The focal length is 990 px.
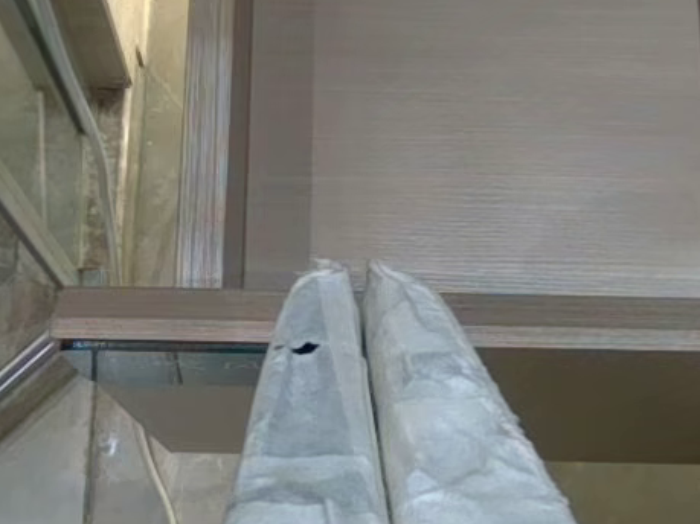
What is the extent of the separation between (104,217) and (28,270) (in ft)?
0.22

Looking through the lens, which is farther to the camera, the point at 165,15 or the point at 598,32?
the point at 165,15

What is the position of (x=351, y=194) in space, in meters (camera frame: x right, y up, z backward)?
(-0.002, 0.031, -0.486)

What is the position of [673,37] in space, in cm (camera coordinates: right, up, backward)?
(15.7, 11.0, -52.2)

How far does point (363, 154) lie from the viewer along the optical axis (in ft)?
1.62

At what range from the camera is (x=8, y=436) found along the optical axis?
2.238 ft

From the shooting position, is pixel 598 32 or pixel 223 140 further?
pixel 598 32

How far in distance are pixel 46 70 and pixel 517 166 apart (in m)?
0.30

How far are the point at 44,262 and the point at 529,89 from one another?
29.9 cm

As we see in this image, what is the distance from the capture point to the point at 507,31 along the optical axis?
51.8cm

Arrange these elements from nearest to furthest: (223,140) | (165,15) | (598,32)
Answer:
1. (223,140)
2. (598,32)
3. (165,15)

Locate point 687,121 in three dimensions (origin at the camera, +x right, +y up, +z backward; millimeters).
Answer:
(160, 67, -508)

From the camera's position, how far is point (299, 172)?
488 millimetres

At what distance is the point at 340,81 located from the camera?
0.51 meters

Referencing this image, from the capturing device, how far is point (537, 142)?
0.50m

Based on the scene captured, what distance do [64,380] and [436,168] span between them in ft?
1.09

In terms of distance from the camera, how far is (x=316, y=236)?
477 millimetres

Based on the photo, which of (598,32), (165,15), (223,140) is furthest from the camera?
(165,15)

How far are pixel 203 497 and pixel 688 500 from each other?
1.094 feet

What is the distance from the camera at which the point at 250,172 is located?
1.596ft

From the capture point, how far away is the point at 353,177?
489 millimetres

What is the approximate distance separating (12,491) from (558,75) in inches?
17.66
